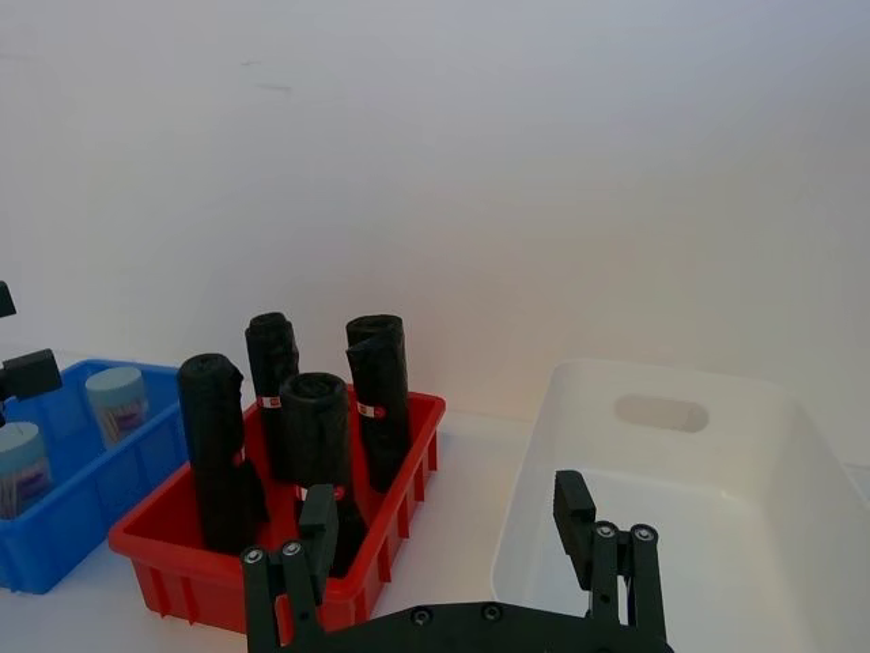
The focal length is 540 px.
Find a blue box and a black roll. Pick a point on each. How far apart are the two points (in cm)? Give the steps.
Blue box: pixel (98, 483), depth ≈ 42.4 cm
Black roll: pixel (375, 336), depth ≈ 42.7 cm
Gap across the image ≈ 25.1 cm
Depth gap = 42.7 - 42.4 = 0.3 cm
Straight-line distance = √(gap across the image² + depth gap²) = √(25.1² + 0.3²) = 25.1 cm
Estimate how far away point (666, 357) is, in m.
0.53
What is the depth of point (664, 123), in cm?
45.5
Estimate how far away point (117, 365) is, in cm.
57.8
